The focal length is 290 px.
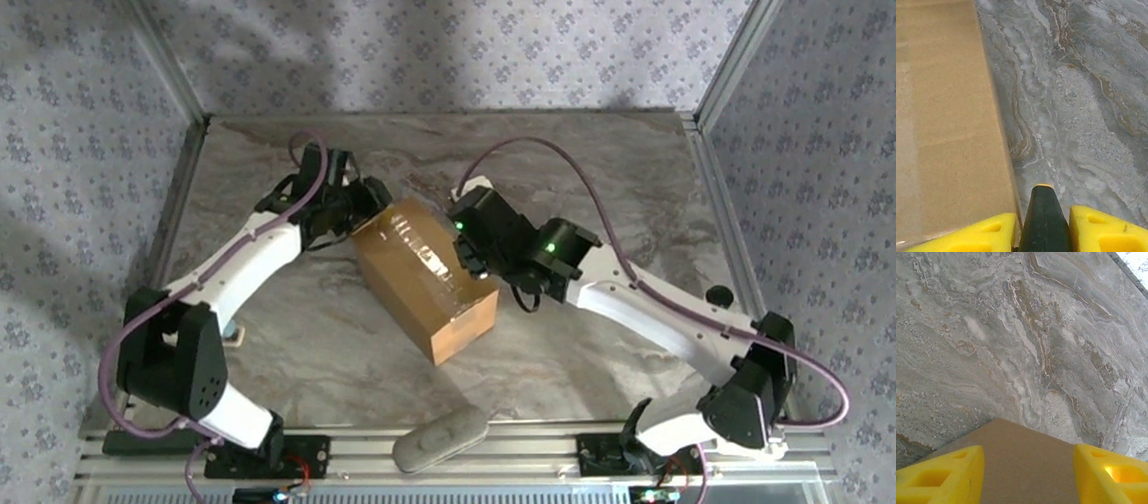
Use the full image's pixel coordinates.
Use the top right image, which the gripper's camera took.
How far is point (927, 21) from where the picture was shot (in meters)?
0.17

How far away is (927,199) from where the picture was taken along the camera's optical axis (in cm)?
14.6

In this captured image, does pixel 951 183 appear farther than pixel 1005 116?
No

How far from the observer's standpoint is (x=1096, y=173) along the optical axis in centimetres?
31.9

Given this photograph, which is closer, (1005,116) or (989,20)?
(1005,116)

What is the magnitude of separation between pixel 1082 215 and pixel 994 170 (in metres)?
0.08

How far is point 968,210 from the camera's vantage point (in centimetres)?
14.6

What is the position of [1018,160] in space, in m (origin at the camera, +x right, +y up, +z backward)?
(-0.004, -0.039, -0.322)

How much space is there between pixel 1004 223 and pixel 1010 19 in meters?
0.33

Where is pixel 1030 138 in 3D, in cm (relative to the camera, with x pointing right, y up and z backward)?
(1.0, -1.4, -32.9)

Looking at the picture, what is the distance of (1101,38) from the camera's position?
36.6 centimetres

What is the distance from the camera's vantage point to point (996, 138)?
0.16m

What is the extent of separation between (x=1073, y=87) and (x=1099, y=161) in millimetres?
94

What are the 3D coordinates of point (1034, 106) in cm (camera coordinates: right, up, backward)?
(1.5, 2.3, -33.9)

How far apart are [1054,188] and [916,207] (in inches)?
7.60

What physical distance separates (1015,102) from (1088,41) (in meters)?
0.13

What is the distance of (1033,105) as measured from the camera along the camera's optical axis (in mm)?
339

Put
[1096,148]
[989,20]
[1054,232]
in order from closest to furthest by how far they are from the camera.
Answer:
[1054,232], [1096,148], [989,20]

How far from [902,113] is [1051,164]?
197 mm

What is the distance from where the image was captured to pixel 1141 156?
1.069 feet

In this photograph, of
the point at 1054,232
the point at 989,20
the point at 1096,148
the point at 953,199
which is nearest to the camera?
the point at 1054,232

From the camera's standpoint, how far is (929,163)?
151 mm

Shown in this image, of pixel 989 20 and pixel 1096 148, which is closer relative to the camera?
pixel 1096 148
